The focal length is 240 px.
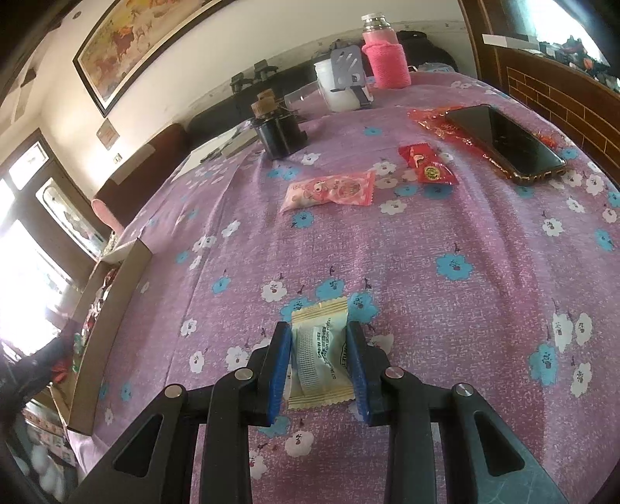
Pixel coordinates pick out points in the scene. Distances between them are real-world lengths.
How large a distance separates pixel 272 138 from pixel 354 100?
170 millimetres

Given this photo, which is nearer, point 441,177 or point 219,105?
point 441,177

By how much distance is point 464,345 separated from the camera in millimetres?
99

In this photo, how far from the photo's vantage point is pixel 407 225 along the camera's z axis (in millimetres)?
161

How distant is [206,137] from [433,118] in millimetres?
1695

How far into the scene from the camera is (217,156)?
1.632ft

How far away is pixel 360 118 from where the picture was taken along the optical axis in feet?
0.954

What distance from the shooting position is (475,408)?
53mm

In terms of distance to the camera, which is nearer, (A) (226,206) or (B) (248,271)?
(B) (248,271)

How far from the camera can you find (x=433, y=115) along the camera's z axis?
0.757ft

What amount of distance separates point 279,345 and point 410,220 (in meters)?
0.126

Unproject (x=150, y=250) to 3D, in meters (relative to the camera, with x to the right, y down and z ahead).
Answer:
(-0.272, -0.026, 0.321)

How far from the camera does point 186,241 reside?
0.278m

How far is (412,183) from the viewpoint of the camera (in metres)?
0.186

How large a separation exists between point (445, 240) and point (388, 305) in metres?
0.060

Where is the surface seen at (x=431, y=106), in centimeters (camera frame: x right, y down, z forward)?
(16.7, -23.2, 25.9)

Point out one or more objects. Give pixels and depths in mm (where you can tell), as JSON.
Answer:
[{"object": "white cup", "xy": [342, 101], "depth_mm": 339}, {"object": "pale yellow packet", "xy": [320, 349], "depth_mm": 113}, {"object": "pink bottle", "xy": [383, 59]}, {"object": "small red packet", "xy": [426, 165], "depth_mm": 172}, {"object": "phone", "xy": [507, 144]}, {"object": "wooden cabinet", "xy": [550, 89]}]

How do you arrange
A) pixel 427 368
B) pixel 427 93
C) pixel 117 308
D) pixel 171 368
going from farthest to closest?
pixel 427 93 → pixel 117 308 → pixel 171 368 → pixel 427 368
